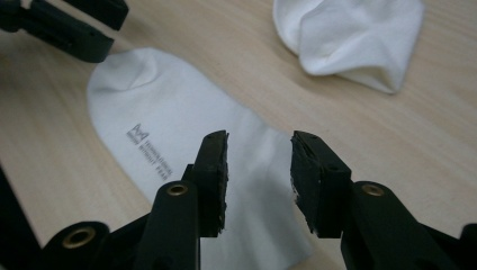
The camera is 0.139 meters above the table.
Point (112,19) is 0.028 meters above the table.
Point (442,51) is 0.000 meters above the table.
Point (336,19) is 0.022 meters above the table.
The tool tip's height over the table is 0.035 meters.
